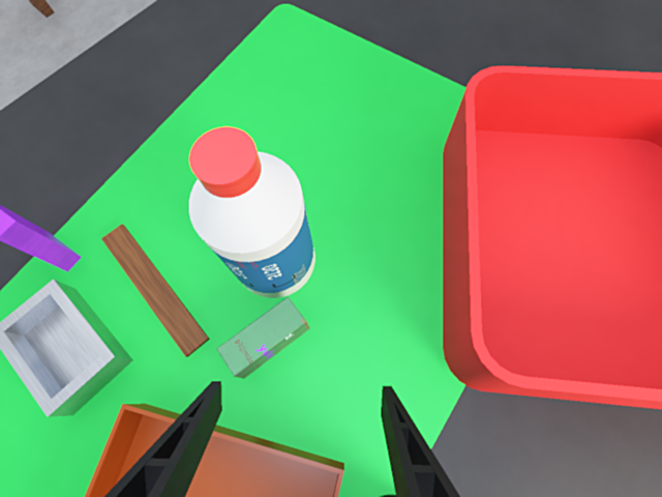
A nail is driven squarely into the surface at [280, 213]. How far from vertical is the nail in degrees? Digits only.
57
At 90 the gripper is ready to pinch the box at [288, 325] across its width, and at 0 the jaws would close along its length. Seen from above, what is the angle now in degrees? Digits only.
38
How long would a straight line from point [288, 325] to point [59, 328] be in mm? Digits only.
170
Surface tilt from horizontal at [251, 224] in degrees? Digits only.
57
